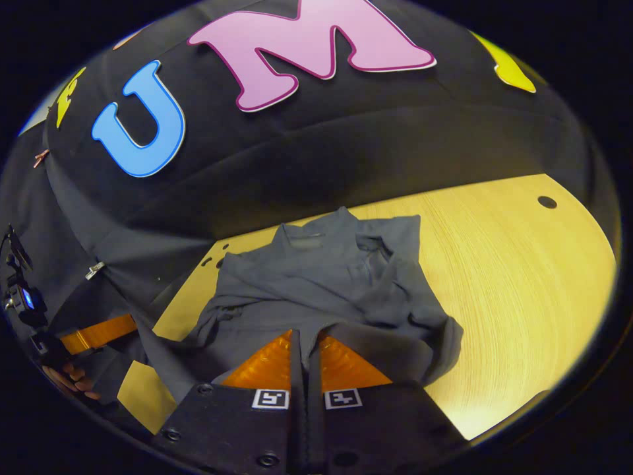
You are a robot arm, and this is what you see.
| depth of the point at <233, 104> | 0.288 metres |
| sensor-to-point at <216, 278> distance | 0.511 metres |
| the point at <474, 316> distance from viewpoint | 0.194 metres |
